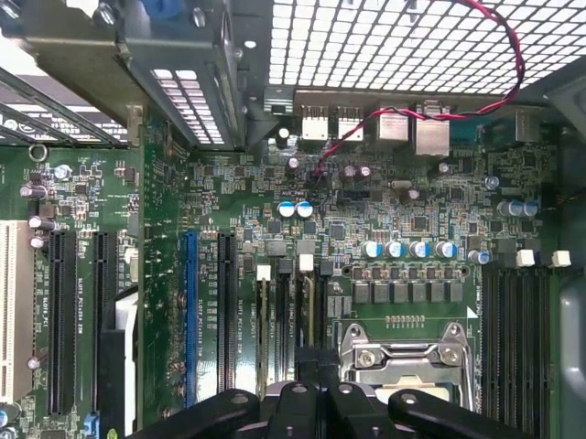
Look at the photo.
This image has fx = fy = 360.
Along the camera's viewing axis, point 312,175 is 18 cm out.
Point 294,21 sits 11 cm from the camera.
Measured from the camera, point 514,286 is 20 cm away.
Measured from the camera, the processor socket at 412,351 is 19 cm away.
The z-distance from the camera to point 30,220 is 17 cm.
